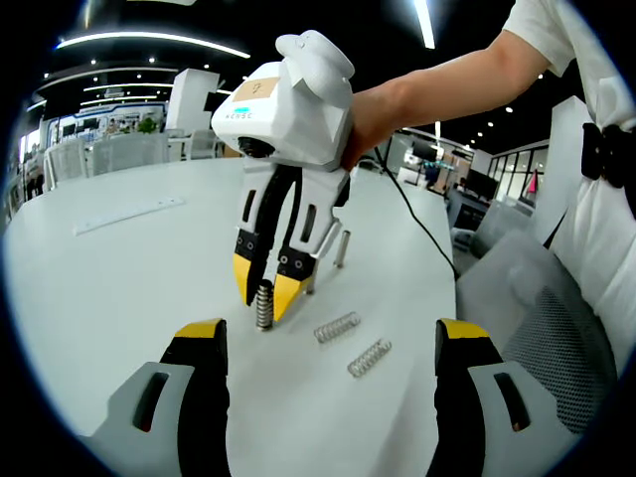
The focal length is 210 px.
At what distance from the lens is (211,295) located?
204 millimetres

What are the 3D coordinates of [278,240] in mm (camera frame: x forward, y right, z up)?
(351, -82, -14)

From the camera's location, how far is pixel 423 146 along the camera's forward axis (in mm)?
4201

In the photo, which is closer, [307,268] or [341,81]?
[341,81]

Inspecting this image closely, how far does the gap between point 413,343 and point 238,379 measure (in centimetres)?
18.5

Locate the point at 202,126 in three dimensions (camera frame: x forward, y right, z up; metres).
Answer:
(4.404, -3.347, 2.849)

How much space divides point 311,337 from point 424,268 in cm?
27.2

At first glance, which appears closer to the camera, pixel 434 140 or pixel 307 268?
pixel 307 268

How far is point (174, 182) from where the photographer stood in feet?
1.721

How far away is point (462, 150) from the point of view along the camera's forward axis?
5.141 metres

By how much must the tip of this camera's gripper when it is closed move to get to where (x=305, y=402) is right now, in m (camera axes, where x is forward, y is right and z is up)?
(0.009, -0.020, -0.075)

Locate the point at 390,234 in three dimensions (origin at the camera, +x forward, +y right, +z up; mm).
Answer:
(493, 152, -3)

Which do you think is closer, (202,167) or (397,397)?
(397,397)

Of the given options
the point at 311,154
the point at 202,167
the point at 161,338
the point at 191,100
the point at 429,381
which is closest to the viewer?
the point at 311,154

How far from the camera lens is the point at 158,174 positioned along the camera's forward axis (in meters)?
0.577

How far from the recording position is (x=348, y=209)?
23.60 inches

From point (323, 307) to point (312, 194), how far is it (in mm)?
146

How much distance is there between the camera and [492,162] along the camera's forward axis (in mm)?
4510

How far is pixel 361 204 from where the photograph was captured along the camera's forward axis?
68.5cm

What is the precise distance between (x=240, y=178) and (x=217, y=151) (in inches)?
115.55

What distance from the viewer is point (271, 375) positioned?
142 millimetres

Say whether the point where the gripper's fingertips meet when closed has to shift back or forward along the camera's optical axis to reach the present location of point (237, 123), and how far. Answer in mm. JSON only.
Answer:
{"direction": "back", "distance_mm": 30}

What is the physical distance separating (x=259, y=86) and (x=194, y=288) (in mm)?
220

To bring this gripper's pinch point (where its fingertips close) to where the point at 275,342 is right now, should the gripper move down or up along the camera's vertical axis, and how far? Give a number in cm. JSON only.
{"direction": "down", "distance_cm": 4.4}

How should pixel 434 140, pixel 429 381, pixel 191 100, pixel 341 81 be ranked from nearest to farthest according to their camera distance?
pixel 341 81, pixel 429 381, pixel 191 100, pixel 434 140

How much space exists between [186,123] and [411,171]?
5.901 m

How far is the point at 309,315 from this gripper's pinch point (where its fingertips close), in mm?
109
